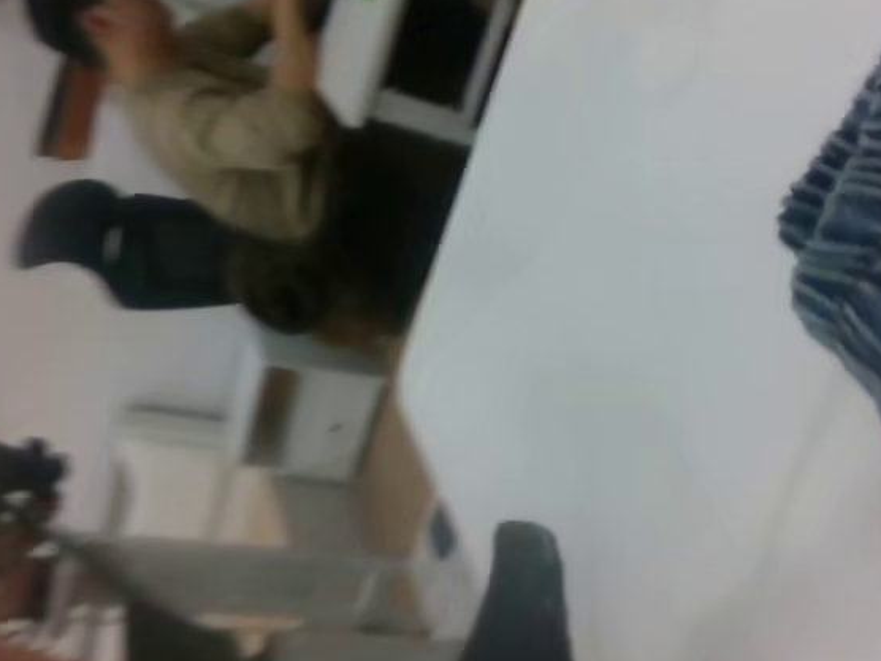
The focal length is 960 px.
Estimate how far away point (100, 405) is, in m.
2.855
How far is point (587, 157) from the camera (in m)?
0.530
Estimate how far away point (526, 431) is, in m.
0.543
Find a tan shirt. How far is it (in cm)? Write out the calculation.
Location: (246, 145)
Edges: (183, 67), (325, 209)
Apparent size = sqrt((325 - 183)**2 + (209 - 67)**2) = 201 px
Real size ~ 34.9 cm
Depth = focal length * real size / apparent size = 960 * 34.9 / 201 = 166.7 cm
